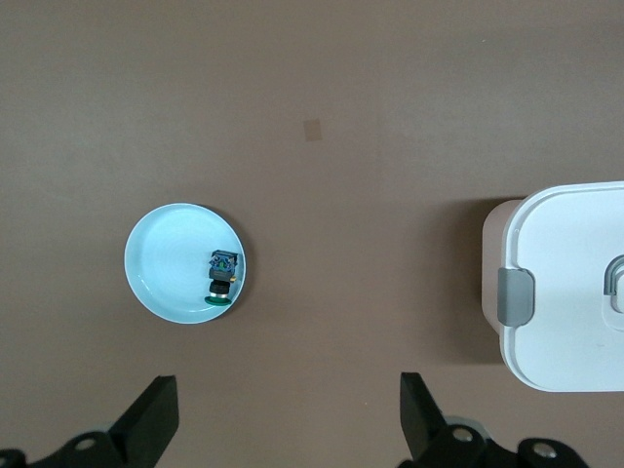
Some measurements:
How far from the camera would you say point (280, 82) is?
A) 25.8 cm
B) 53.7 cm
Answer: B
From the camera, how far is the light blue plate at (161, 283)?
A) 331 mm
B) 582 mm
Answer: B
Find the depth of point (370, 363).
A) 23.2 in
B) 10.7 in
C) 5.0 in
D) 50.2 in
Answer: A
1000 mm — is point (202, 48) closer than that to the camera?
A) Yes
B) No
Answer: A
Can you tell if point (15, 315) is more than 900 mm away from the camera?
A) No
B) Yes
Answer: A
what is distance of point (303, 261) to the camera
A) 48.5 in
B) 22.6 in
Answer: B
